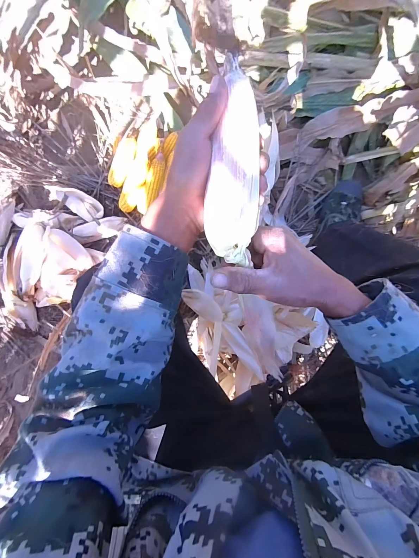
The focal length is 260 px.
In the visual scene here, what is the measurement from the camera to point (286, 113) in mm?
652

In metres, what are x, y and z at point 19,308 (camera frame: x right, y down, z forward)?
(-0.620, 0.095, 0.845)

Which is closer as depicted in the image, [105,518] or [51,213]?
[105,518]

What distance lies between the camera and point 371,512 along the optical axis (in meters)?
0.211

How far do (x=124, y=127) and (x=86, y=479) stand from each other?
881mm

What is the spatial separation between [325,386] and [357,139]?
2.310 ft

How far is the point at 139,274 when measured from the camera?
0.871 feet

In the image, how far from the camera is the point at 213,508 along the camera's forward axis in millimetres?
213

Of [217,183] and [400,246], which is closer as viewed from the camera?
[217,183]

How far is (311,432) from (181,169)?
15.07 inches

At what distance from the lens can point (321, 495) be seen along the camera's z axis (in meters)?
0.225

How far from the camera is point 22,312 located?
33.18 inches

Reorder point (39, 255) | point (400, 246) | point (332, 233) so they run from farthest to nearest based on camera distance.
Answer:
point (39, 255) → point (332, 233) → point (400, 246)

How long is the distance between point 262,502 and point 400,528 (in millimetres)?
120

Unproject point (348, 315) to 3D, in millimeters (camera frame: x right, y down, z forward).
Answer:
(145, 38, 271)

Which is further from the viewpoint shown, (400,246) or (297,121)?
(297,121)

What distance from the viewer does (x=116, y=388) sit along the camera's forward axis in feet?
0.845

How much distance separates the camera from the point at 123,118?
0.836 meters

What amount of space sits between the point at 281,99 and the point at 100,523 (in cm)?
84.4

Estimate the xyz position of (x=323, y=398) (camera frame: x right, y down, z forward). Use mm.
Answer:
(182, 191, 414)

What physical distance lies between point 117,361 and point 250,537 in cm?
19.7

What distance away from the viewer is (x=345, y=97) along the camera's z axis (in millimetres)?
687

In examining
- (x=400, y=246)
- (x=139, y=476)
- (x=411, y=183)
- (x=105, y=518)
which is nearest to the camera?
(x=105, y=518)
